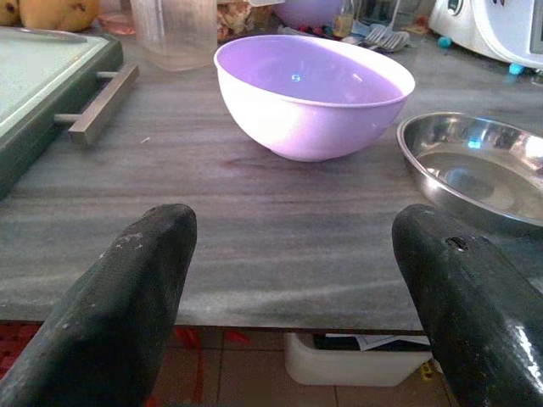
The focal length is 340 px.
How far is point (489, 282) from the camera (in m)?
0.06
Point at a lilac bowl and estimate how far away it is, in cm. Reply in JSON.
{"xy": [348, 106], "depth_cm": 18.8}
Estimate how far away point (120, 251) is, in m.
0.07
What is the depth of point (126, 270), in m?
0.07
